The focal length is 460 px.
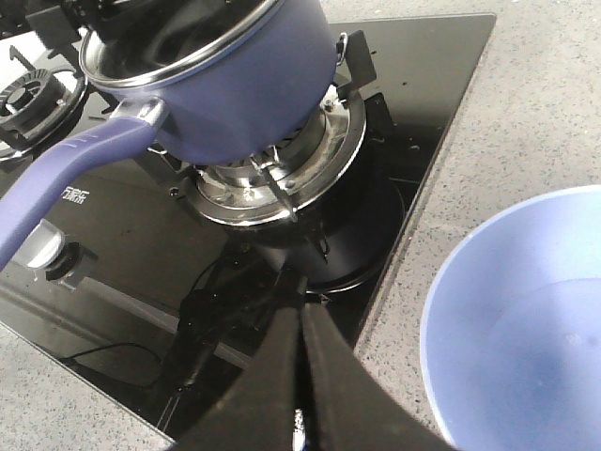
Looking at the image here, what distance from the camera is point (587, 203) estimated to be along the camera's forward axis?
0.213m

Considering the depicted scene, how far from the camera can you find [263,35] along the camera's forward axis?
26.6cm

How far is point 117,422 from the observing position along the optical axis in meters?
0.321

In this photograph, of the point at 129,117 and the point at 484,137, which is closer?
the point at 129,117

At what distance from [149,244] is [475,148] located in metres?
0.282

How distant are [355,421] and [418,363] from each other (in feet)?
0.710

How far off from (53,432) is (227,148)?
0.798 ft

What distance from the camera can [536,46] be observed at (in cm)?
37.2

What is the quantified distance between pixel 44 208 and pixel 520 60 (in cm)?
35.3

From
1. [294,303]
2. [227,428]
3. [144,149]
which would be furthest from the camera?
[294,303]

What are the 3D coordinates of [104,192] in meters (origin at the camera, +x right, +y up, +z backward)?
(-0.208, 0.025, -0.483)

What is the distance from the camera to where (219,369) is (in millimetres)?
311

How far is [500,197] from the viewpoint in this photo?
307mm

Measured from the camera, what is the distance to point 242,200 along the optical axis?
0.382 m

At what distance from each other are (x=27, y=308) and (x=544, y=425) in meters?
0.419

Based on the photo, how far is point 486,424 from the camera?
0.214 meters

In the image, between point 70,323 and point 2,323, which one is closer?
point 70,323

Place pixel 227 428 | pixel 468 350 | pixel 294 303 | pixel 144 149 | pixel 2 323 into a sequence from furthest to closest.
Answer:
pixel 2 323, pixel 294 303, pixel 144 149, pixel 468 350, pixel 227 428

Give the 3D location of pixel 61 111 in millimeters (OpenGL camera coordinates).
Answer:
(-323, 139, -617)

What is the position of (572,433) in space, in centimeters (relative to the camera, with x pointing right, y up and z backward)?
(12.5, -10.2, -21.6)

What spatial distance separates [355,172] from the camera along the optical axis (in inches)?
14.41

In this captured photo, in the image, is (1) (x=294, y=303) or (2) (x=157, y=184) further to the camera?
(2) (x=157, y=184)

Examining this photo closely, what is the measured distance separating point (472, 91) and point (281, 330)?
1.087 feet
